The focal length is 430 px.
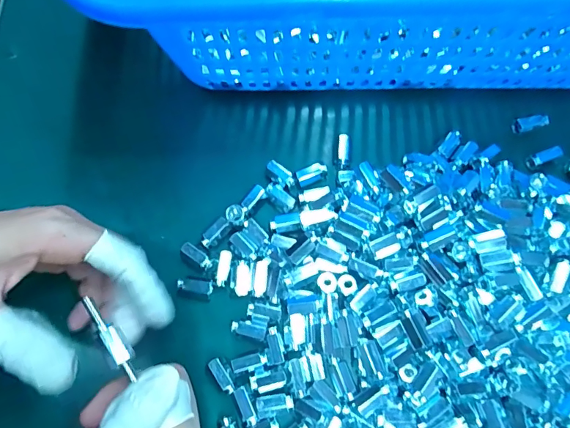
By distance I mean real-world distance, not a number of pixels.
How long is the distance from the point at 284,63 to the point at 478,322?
0.629ft

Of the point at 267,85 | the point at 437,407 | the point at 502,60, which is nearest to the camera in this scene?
the point at 437,407

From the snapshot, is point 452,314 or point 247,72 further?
point 247,72

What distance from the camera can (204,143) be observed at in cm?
30.6

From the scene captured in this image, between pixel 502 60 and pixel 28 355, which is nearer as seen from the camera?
pixel 28 355

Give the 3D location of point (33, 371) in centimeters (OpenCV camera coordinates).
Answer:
(-10.5, 6.6, 17.8)

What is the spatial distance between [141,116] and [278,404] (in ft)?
0.71

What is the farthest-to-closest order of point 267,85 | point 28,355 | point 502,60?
point 267,85
point 502,60
point 28,355

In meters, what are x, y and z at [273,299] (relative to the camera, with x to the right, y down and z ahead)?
(-0.007, 0.053, 0.267)

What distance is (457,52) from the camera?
0.836ft

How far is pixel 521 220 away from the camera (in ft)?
0.88

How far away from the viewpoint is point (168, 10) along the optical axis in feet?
0.60

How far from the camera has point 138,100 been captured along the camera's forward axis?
1.033 feet

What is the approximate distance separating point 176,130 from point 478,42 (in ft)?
0.66

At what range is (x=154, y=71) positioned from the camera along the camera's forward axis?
0.32m

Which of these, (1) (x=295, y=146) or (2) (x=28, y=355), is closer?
(2) (x=28, y=355)

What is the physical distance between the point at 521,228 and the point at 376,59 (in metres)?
0.14

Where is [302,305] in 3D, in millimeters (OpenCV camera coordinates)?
(11, 56, 263)

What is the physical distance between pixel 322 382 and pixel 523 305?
0.402 feet

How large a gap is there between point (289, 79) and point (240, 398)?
203mm

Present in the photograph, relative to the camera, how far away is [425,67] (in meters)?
0.27

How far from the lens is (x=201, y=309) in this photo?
273mm

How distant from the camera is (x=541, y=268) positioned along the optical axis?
0.830 feet
